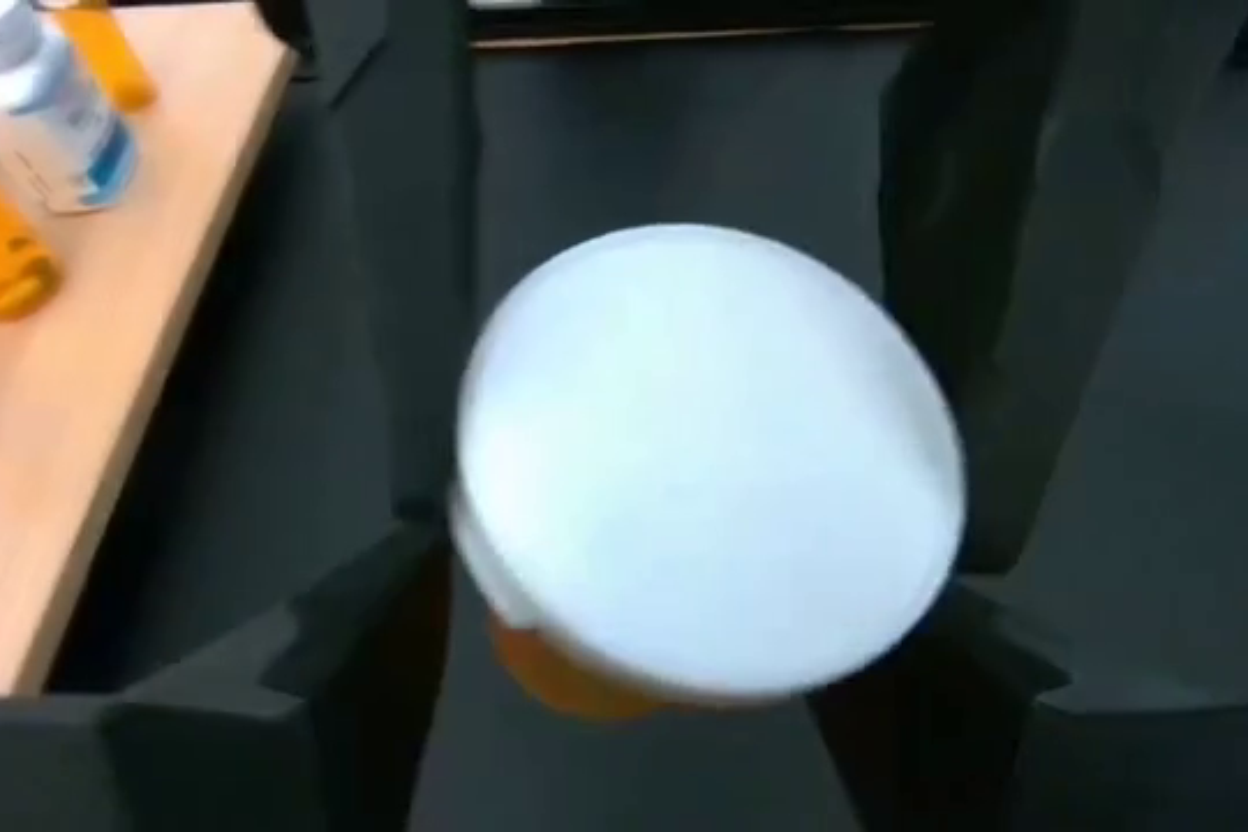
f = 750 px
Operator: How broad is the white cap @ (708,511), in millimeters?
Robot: 43 mm
